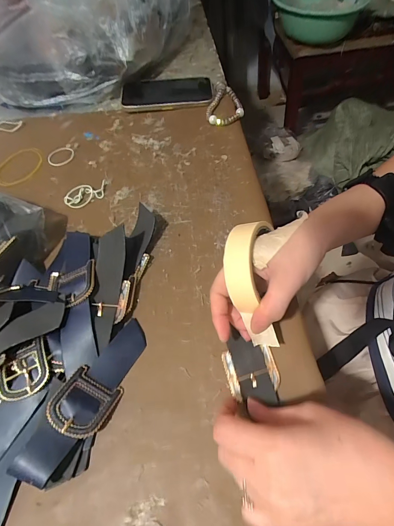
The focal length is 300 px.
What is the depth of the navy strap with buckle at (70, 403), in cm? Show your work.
Opposite edges: (135, 318), (36, 487)
Real size: about 17.7 cm
Size in pixels = sqrt((135 - 36)^2 + (487 - 318)^2) = 196 px
Depth = focal length * real size / size in pixels = 300 * 17.7 / 196 = 27.1 cm
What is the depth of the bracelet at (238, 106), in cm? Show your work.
Opposite edges: (223, 82), (223, 126)
Real size: about 7.5 cm
Size in pixels = 126 - 82 = 44 px
Depth = focal length * real size / size in pixels = 300 * 7.5 / 44 = 51.1 cm
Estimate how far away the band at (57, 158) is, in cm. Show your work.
Opposite edges: (47, 161), (74, 151)
Real size: about 4.5 cm
Size in pixels = sqrt((74 - 47)^2 + (161 - 151)^2) = 29 px
Depth = focal length * real size / size in pixels = 300 * 4.5 / 29 = 46.6 cm
